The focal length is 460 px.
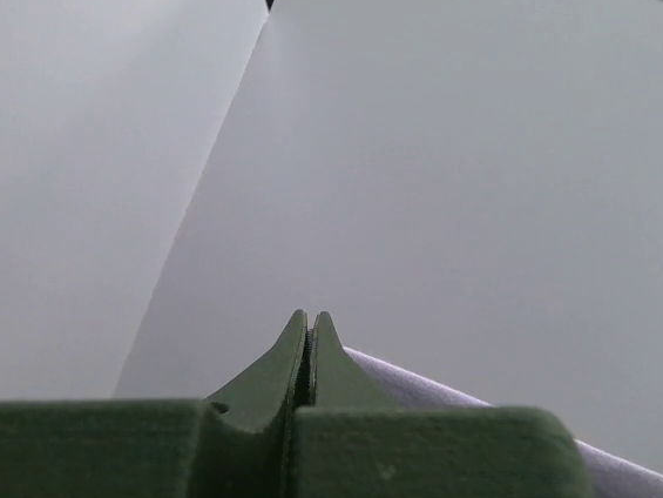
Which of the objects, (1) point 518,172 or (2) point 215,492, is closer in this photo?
(2) point 215,492

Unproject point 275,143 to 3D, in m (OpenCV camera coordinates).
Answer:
(-0.097, -0.180, 0.796)

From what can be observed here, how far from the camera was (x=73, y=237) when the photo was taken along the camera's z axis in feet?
1.670

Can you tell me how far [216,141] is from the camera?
799 mm

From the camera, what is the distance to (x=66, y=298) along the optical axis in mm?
535

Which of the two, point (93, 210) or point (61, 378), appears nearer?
point (93, 210)

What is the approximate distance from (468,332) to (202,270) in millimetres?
479

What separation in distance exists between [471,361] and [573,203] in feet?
1.058

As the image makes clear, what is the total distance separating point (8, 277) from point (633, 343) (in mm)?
923

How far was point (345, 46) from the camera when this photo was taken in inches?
30.99

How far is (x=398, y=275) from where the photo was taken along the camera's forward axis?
2.617 feet

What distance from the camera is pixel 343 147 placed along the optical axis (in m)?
0.792

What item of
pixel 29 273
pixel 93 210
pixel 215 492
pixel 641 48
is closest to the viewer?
pixel 215 492

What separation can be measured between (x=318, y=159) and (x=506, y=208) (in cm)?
33.3

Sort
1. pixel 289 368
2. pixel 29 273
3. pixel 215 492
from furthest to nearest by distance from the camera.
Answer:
pixel 29 273
pixel 289 368
pixel 215 492

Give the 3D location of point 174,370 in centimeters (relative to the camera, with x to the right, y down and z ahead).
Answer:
(-28.1, 21.8, 81.3)

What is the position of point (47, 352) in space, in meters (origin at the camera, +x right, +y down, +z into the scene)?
(-0.334, 0.122, 0.531)

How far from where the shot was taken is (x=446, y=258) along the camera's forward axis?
79.4cm

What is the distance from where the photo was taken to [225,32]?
0.692 metres

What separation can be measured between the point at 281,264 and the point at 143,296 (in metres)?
0.236

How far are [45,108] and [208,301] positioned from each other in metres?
0.455

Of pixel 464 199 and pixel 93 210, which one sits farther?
pixel 464 199

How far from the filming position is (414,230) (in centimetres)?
79.4
